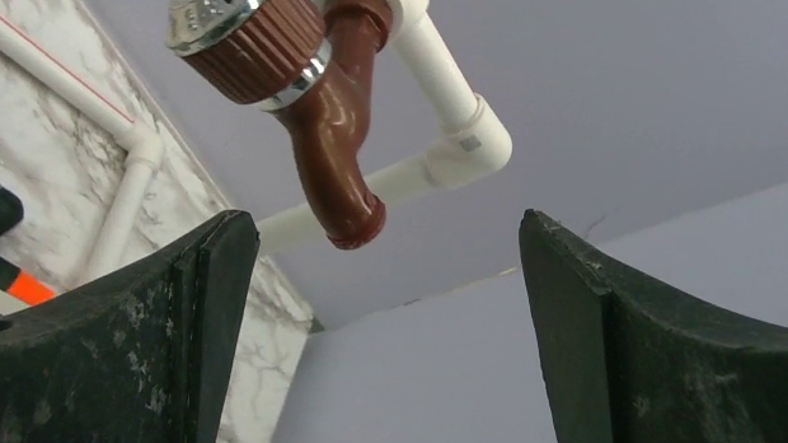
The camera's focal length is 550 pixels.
Point to a corner elbow, then give the depth in centimeters.
<470, 147>, 30.8 centimeters
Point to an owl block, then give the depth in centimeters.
not in view
